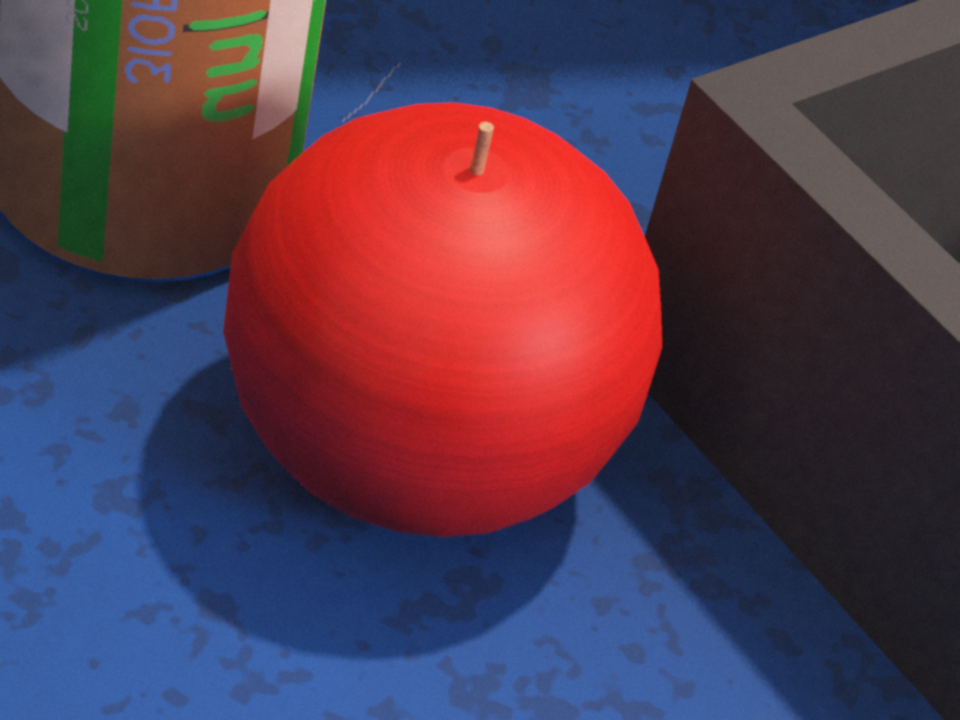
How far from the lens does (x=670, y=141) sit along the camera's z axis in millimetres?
555

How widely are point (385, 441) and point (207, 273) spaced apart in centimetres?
9.3

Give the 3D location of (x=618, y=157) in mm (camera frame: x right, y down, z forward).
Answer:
(32, -46, 548)

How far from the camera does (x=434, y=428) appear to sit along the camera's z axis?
413 mm

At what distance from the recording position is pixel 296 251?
41.9cm

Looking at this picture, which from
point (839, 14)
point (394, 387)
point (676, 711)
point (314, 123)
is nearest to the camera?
point (394, 387)

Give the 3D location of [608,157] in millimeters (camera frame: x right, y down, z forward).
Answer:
(29, -46, 547)

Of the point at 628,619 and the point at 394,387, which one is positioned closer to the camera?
the point at 394,387

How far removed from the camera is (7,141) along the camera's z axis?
1.574 feet

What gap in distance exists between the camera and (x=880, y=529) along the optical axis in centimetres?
44.8

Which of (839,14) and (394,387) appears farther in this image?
(839,14)

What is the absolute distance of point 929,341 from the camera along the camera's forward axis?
41.9 centimetres

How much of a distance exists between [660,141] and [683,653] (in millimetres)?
148

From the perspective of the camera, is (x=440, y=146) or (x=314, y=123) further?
(x=314, y=123)

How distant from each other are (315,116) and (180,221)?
0.232ft

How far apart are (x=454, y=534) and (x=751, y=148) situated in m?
0.090

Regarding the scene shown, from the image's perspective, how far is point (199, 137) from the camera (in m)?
0.464

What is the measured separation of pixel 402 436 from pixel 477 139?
0.053 metres

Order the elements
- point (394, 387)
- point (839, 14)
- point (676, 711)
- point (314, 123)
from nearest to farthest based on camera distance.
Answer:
point (394, 387)
point (676, 711)
point (314, 123)
point (839, 14)

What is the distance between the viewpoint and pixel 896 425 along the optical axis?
1.424ft

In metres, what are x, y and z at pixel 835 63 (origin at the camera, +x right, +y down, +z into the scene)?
(0.069, -0.057, 0.461)

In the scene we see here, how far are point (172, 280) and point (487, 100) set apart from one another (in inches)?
3.96

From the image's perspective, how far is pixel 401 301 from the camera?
40.9 cm
